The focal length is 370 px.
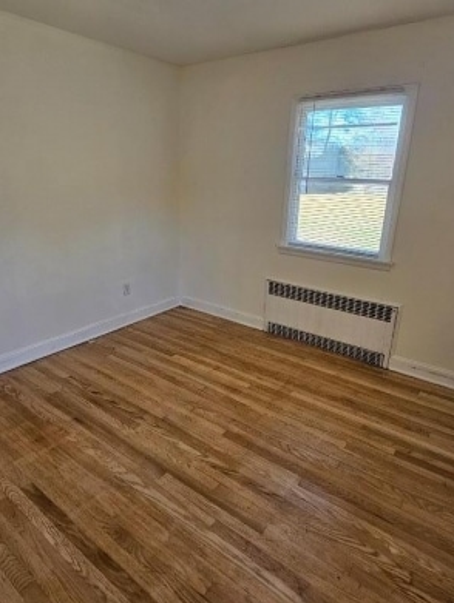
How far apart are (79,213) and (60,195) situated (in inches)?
8.7

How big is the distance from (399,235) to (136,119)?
2501 mm

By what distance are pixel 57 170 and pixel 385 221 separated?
8.44 feet

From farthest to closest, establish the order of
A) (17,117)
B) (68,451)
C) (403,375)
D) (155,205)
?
(155,205), (403,375), (17,117), (68,451)

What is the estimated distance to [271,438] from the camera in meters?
2.22

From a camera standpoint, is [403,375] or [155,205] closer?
[403,375]

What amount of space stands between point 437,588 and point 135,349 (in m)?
2.45

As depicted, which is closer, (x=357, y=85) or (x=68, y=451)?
(x=68, y=451)

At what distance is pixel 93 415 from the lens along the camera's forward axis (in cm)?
234

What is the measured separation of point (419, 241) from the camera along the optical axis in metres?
2.70

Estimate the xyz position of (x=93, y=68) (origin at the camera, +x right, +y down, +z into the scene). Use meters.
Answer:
(-1.08, -1.89, 2.84)

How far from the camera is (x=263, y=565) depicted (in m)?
1.52

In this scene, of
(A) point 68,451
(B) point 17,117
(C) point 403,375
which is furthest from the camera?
(C) point 403,375

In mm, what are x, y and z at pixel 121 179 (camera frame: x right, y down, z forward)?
(-984, -1143, 3327)

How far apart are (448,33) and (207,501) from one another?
3100 mm

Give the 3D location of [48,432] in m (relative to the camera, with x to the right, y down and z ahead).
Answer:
(-1.04, 0.75, 2.19)

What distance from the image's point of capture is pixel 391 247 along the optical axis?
281 cm

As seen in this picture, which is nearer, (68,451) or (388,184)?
(68,451)

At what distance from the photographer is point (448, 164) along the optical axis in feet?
8.13

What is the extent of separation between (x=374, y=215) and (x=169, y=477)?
2314 millimetres

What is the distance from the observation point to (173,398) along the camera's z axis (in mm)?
2539

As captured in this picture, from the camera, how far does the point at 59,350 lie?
314 cm

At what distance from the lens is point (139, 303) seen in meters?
3.86
